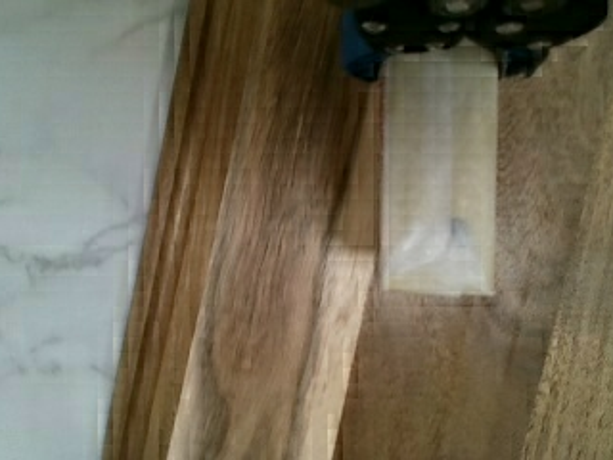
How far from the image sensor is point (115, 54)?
0.24 meters

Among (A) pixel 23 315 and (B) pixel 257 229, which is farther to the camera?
(A) pixel 23 315

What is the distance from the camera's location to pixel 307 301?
23.3 centimetres

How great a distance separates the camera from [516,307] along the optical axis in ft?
0.75

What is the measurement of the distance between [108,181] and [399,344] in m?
0.14

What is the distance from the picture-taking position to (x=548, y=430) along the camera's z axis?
0.764 feet

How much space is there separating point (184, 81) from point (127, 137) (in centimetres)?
3.5

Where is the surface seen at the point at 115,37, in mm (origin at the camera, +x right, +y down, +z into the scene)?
(-77, -78, 240)

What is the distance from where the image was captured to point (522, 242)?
0.746ft

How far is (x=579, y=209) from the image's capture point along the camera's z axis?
22.6 centimetres

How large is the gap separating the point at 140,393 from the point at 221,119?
113 millimetres

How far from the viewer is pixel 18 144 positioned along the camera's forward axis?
0.25 metres

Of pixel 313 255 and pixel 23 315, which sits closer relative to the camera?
pixel 313 255

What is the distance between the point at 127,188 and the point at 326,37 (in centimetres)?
10.1

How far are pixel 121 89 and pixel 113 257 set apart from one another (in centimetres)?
7.0

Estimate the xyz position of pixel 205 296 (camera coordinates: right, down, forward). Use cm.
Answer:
(-4.0, 2.6, 23.4)

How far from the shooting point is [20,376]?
10.01 inches

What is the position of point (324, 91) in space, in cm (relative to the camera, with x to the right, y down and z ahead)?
(0.7, -5.4, 22.7)

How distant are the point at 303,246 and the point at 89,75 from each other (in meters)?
0.11

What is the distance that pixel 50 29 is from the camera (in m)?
0.24
